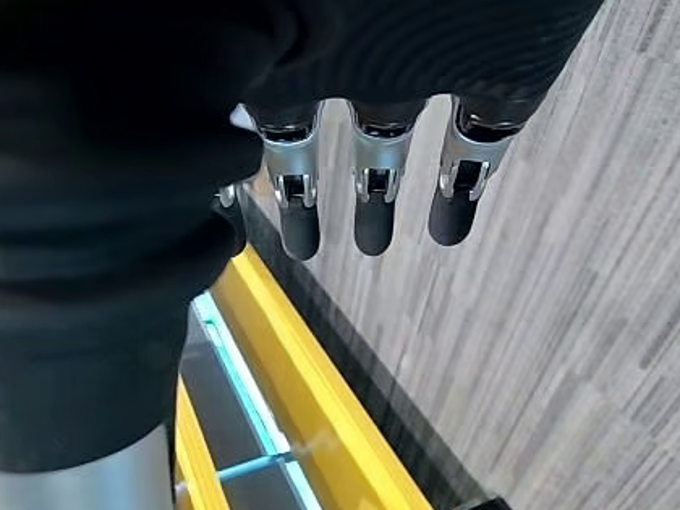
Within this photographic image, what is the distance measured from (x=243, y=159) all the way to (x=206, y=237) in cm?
1.0

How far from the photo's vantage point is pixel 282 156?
0.156 meters

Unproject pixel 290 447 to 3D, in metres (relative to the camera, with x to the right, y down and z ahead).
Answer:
(-0.139, 0.539, 1.378)

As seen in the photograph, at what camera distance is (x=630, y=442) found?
66.5cm

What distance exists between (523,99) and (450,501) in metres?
1.132

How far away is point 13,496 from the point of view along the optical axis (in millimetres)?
60

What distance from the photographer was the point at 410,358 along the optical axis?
3.557ft

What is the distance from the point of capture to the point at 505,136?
13.5 centimetres

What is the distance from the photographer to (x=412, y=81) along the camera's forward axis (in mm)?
86

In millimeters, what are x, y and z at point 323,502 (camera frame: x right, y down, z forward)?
(-45, 644, 1264)

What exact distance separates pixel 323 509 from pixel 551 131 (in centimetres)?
106.6

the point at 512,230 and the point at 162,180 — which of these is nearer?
the point at 162,180

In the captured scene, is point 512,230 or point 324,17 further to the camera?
point 512,230

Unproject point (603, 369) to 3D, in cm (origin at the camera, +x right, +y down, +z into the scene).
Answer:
(36.2, 15.8, 68.3)

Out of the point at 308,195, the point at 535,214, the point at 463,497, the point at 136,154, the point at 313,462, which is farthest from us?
the point at 313,462

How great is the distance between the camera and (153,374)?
0.206 ft

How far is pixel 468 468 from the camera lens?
3.220 ft

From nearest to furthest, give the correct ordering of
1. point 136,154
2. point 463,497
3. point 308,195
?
1. point 136,154
2. point 308,195
3. point 463,497

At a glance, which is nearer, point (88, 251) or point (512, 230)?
point (88, 251)

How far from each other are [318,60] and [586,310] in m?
0.708

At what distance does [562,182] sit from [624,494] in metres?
0.450

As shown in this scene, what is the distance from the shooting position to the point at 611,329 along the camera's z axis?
26.11 inches
